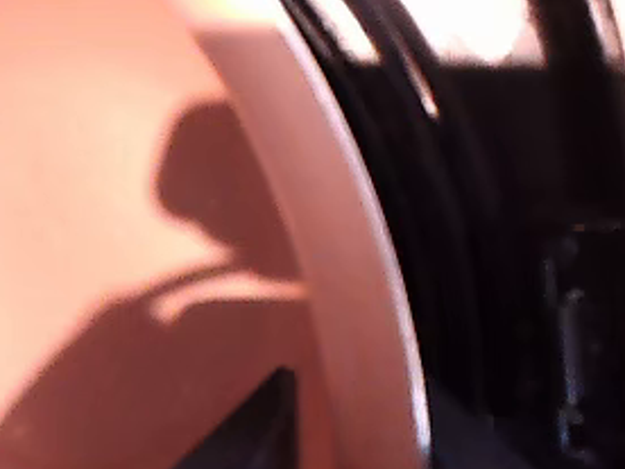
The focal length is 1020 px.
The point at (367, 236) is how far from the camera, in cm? Approximately 9.5 centimetres
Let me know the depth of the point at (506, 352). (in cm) Approximately 13.7 centimetres
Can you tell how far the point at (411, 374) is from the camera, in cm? Approximately 9.8 centimetres
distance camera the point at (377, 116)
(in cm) Approximately 13.6 centimetres
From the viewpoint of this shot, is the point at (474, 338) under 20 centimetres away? Yes
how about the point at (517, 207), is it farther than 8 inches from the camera No
